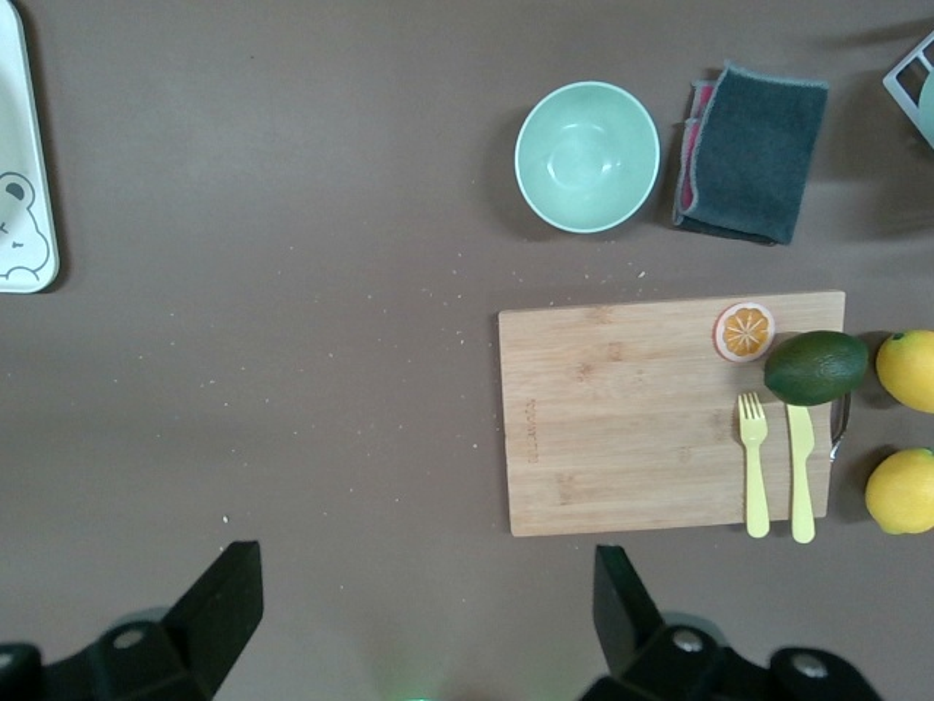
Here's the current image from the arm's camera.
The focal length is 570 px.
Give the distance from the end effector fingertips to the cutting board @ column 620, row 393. ~0.420 meters
